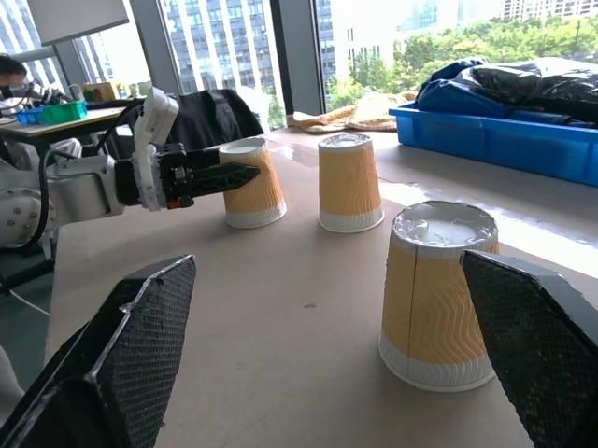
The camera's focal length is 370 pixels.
What's the distance to pixel (x=562, y=409) from the camera position, in cm? Roughly is fine. Digits only.
6
What's the distance to pixel (x=426, y=287) from the camera position, in cm? Roughly is fine. Digits only.
18
What's the distance to pixel (x=132, y=345) from the camera position, in cm? Roughly is fine. Digits only.
7
What's the distance to pixel (x=545, y=394) from the camera position, in cm? Roughly is fine. Digits only.
7
What's the distance to pixel (x=241, y=206) from the camera position, in cm? Roughly is fine. Digits only.
40
What's the distance to pixel (x=124, y=406) from the camera position, in cm? Roughly is fine. Digits only.
6
